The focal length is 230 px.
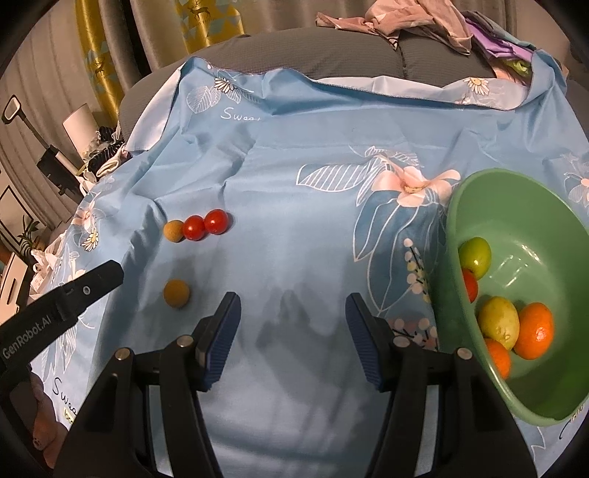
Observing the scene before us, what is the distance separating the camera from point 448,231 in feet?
0.35

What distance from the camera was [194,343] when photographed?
7.4 cm

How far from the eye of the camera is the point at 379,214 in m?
0.19

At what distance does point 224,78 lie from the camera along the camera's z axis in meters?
0.35

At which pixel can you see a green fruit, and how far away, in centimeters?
(476, 252), 14.0 centimeters

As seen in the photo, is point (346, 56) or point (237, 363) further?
point (346, 56)

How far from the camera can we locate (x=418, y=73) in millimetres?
341

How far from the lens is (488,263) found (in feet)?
0.45

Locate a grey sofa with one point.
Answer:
(331, 55)

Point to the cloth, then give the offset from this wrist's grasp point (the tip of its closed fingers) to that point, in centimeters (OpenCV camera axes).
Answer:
(294,191), offset (-0.2, -8.8, 10.4)

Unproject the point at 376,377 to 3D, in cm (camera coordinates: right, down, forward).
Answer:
(2.9, 5.0, 6.7)

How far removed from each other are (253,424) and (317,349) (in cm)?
7.7

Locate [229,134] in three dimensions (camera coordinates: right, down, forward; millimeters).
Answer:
(-112, -178, 339)

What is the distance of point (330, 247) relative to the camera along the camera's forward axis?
8.10 inches

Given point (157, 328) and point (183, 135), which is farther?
point (183, 135)

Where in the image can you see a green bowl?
(533, 228)

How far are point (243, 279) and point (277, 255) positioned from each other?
3.9 cm

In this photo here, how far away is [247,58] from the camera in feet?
1.19

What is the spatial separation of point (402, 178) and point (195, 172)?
0.856ft

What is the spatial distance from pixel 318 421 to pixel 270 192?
0.708ft
